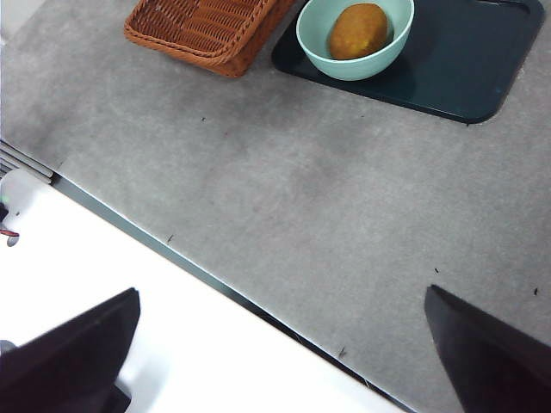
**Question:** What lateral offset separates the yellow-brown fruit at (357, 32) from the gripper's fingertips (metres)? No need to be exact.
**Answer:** 0.08 m right

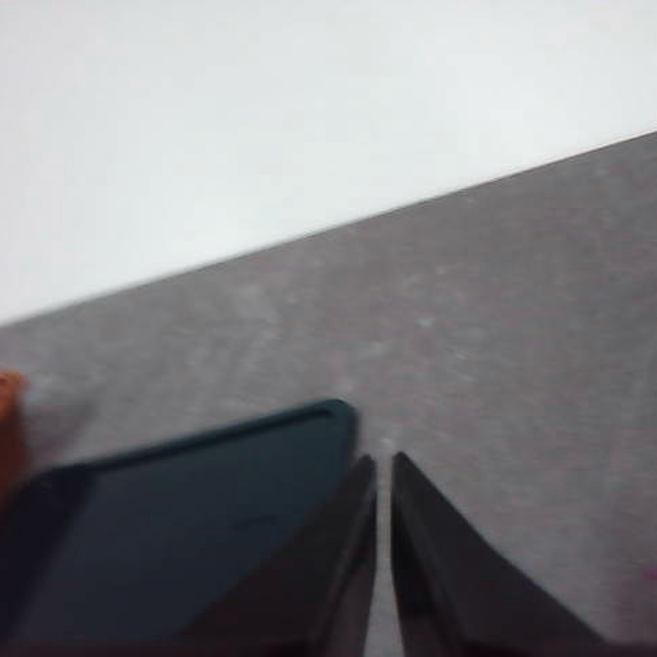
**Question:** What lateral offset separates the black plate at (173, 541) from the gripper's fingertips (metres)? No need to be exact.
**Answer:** 0.12 m left

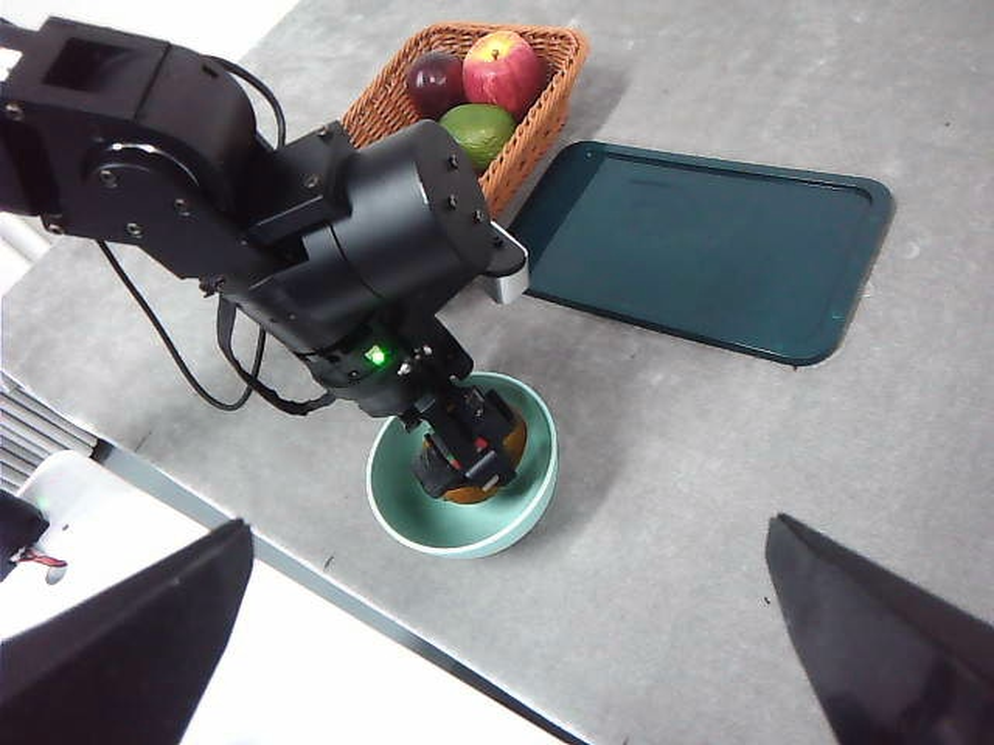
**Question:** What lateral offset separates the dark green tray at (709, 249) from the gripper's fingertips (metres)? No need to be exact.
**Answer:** 0.15 m right

